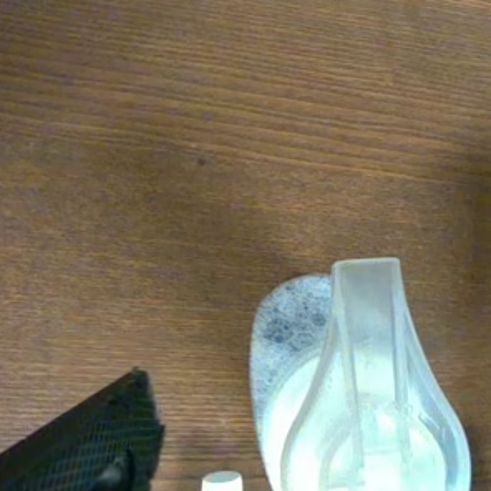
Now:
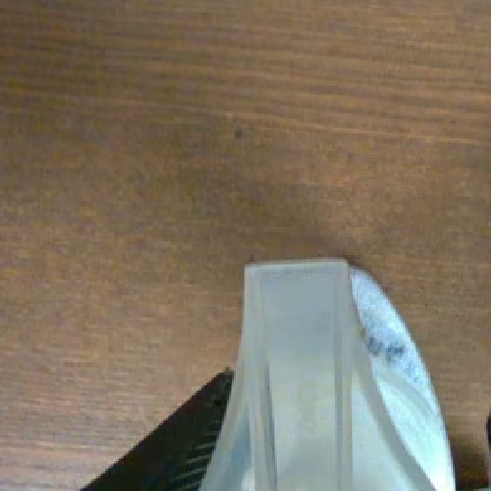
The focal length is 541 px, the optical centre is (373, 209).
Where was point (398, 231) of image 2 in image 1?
[344, 252]
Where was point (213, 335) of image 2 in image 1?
[174, 346]
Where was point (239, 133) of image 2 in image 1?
[202, 161]
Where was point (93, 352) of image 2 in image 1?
[54, 365]
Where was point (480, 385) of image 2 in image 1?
hidden
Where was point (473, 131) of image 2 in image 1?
[407, 169]
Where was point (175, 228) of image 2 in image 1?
[138, 246]
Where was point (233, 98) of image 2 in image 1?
[196, 130]
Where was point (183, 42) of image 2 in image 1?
[148, 76]
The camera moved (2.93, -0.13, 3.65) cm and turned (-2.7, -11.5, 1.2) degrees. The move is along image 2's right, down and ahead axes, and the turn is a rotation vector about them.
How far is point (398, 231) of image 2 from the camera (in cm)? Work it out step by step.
Same point in image 1: (344, 252)
Lens distortion: small
Without the rotation = (344, 252) rotated by (2.7, 11.5, -1.2) degrees = (454, 226)
Shift in x = 454 - 398 = 56 px
Pixels from centre = 454 - 373 = 81 px
Depth = (focal length · move right - pixels from centre · move ahead) / shift = (541 · 2.93 - 81 · 3.65) / 56 = (1585.13 - 295.65) / 56 = 1289.48 / 56 = 23.0 cm
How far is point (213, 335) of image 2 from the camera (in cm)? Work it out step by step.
Same point in image 1: (174, 346)
Lens distortion: small
Without the rotation = (174, 346) rotated by (2.7, 11.5, -1.2) degrees = (294, 316)
Shift in x = 294 - 213 = 81 px
Pixels from centre = 294 - 373 = -79 px
Depth = (focal length · move right - pixels from centre · move ahead) / shift = (541 · 2.93 - (-79) · 3.65) / 81 = (1585.13 - (-288.35)) / 81 = 1873.48 / 81 = 23.1 cm
